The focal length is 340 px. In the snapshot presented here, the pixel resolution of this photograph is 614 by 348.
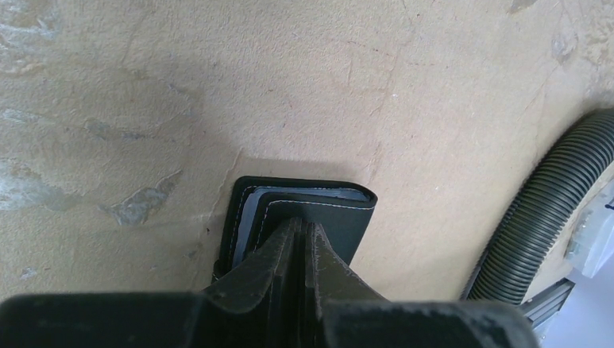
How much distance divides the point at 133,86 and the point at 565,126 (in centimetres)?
39.1

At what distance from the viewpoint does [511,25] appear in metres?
0.215

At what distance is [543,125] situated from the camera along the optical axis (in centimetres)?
30.4

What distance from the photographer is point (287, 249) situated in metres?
0.105

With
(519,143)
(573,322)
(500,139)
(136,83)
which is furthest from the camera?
(573,322)

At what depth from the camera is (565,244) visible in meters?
0.543

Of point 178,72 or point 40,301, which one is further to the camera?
point 178,72

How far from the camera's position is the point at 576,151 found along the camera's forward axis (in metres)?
0.317

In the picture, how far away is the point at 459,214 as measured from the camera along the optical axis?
0.284 meters

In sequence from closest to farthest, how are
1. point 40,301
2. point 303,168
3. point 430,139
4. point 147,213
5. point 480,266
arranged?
point 40,301 < point 147,213 < point 303,168 < point 430,139 < point 480,266

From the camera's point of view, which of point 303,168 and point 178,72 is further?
point 303,168

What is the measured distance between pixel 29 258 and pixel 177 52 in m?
0.087

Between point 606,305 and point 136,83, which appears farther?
point 606,305

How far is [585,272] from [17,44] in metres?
0.732

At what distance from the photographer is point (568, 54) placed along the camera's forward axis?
0.274m

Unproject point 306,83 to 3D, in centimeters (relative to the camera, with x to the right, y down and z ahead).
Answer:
(0.0, -4.0, 15.0)

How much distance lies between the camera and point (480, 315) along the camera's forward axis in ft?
0.104

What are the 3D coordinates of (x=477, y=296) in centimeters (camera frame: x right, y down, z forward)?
(17.8, 12.8, 35.0)

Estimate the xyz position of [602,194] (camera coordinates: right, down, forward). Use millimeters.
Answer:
(457, 31, 508)

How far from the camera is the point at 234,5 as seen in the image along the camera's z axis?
121mm

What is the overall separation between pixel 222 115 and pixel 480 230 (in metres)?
0.285

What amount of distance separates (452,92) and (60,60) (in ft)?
0.647

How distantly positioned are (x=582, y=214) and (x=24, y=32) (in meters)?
0.658
